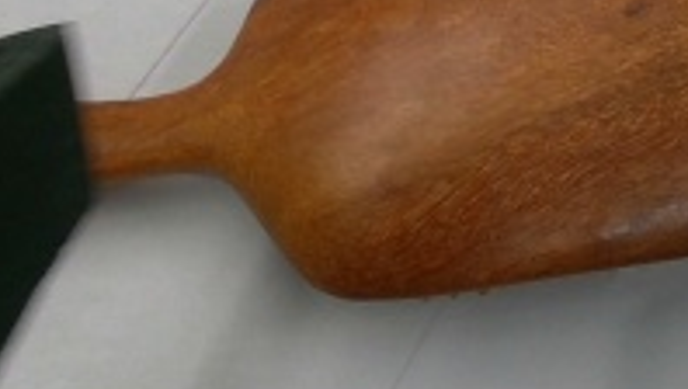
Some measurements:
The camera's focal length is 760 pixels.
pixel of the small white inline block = No small white inline block visible
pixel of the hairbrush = (516,78)
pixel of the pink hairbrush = Not in the image
